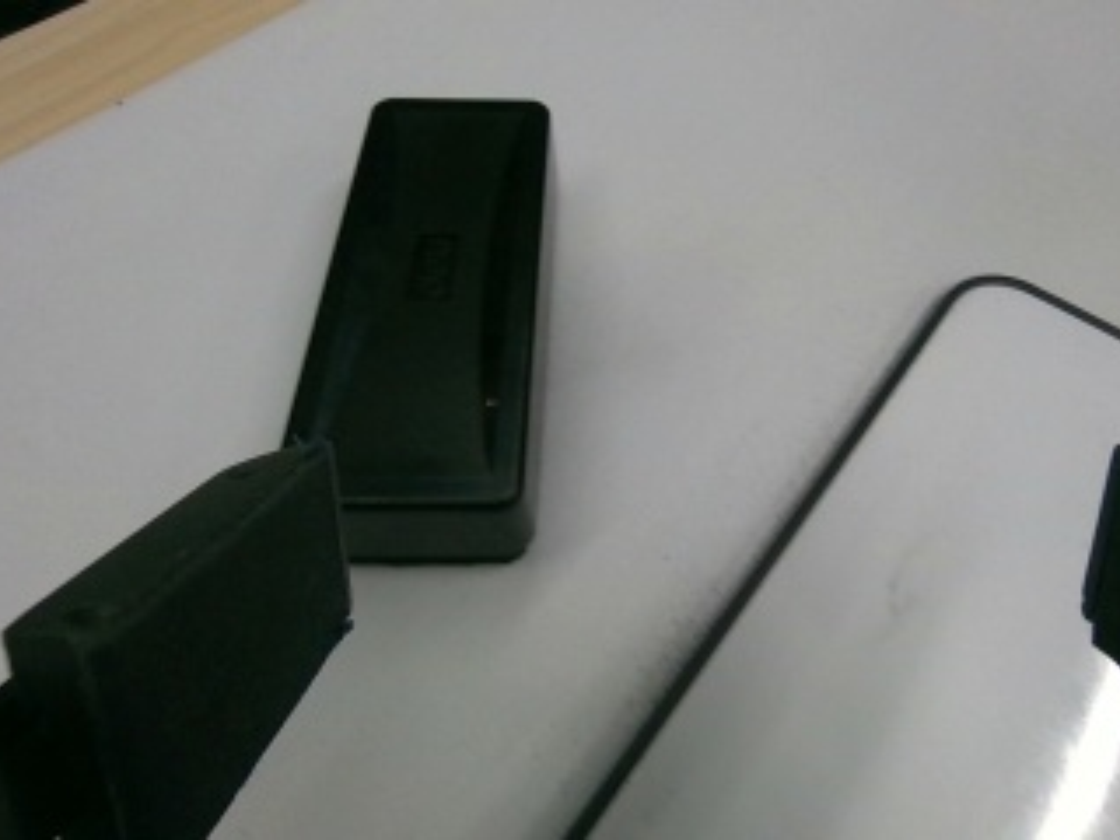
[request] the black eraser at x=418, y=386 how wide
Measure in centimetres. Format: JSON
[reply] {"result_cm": 4.9}
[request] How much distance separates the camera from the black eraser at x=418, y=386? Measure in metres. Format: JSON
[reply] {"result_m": 0.161}
